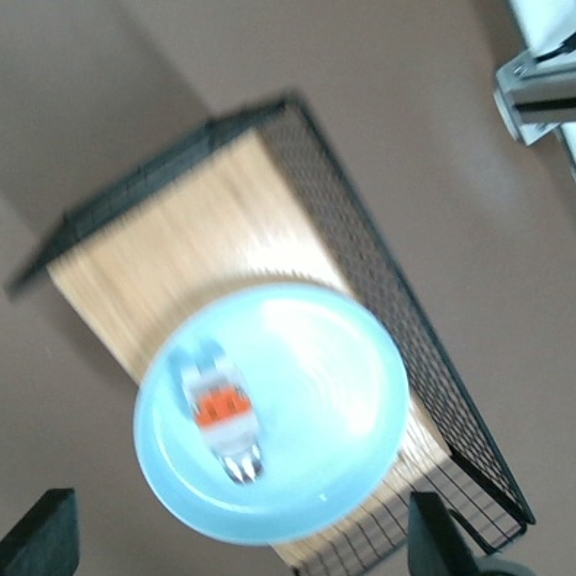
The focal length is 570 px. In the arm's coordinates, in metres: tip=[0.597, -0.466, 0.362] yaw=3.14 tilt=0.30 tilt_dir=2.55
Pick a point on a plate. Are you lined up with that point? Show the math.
Plate: at (318, 368)
Going straight down, the gripper lands at: (180, 331)
Offset right in the picture ≈ 0.092 m
Offset up in the picture ≈ -0.036 m
Picture right, in the arm's axes = (cos(yaw), sin(yaw)) = (cos(3.14), sin(3.14)) = (-1.000, 0.002)
Picture up, in the arm's axes = (-sin(yaw), cos(yaw)) = (-0.002, -1.000)
Move = offset right * picture right + offset up * picture up = 0.092 * (-1.000, 0.002) + (-0.036) * (-0.002, -1.000) = (-0.092, 0.036) m
Target = tip + move = (0.597, -0.466) + (-0.092, 0.036) = (0.505, -0.430) m
Distance to move = sqrt((-0.092)^2 + 0.036^2) = 0.099 m
Lined up (within 0.02 m)? 0.099 >= 0.02, so no
